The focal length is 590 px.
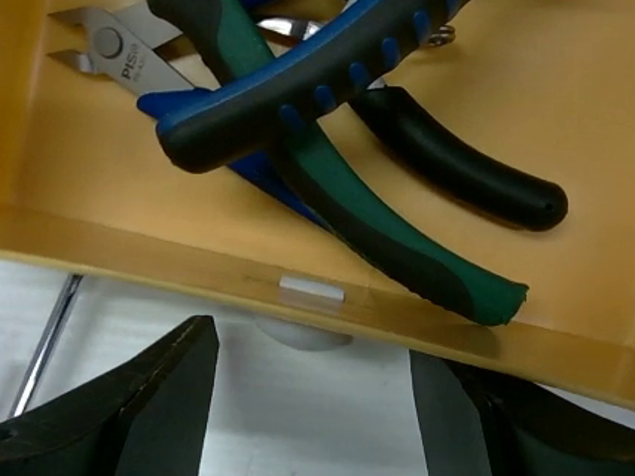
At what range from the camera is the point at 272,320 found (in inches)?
6.19

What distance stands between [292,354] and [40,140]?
0.298 feet

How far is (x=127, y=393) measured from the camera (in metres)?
0.09

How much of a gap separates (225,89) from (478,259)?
0.279 ft

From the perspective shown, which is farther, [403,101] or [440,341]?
[403,101]

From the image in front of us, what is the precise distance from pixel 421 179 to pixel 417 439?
71 mm

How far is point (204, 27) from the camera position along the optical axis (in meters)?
0.13

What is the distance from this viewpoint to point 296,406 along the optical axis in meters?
0.16

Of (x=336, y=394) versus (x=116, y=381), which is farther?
(x=336, y=394)

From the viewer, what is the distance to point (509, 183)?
14.8 cm

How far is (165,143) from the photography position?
109 mm

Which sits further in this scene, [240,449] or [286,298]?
[240,449]

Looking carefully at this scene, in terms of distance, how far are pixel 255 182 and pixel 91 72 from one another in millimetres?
55

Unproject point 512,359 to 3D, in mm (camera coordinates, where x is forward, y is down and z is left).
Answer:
(106, 22, -35)

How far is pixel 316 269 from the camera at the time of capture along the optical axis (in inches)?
6.27

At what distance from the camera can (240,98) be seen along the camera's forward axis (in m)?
0.11

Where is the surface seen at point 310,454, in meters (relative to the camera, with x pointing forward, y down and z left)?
(0.161, 0.060, 0.002)

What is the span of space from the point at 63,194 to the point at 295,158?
3.03 inches

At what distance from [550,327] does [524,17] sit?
0.273 ft

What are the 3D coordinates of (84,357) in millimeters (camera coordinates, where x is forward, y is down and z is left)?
(162, 33, 65)

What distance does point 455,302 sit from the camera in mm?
129
